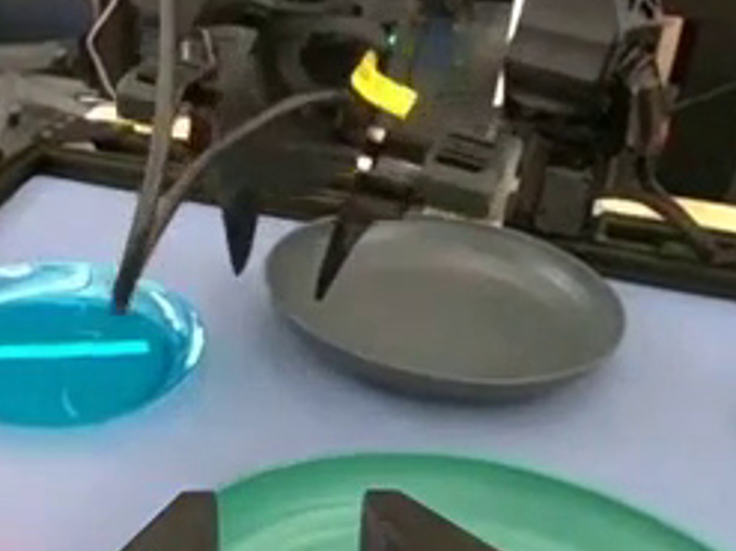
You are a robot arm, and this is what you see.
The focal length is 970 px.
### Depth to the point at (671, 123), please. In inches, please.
41.1 inches.

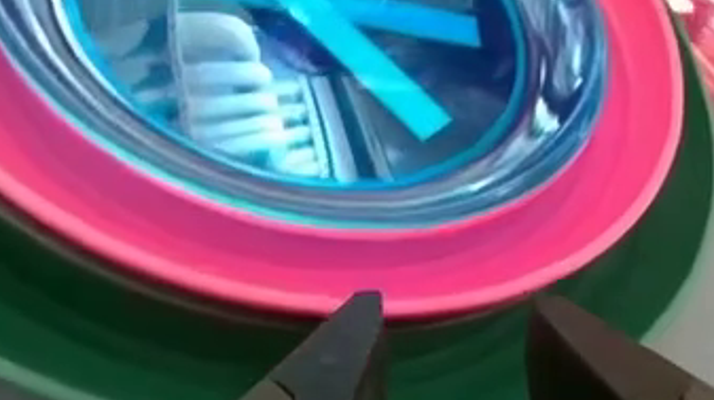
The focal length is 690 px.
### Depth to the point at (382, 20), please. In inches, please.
7.0 inches.

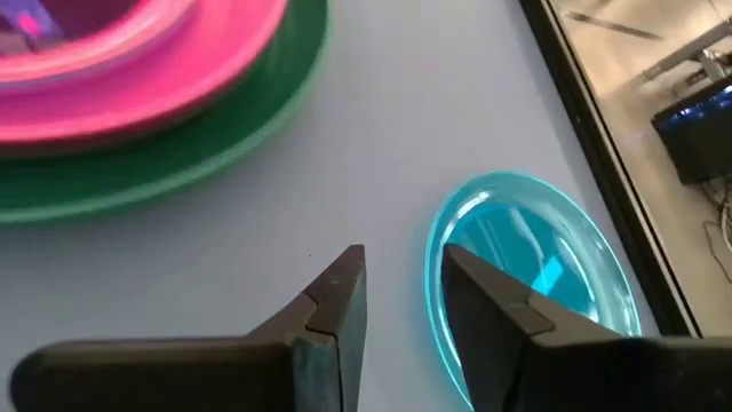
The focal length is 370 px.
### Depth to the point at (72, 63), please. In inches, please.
4.4 inches.

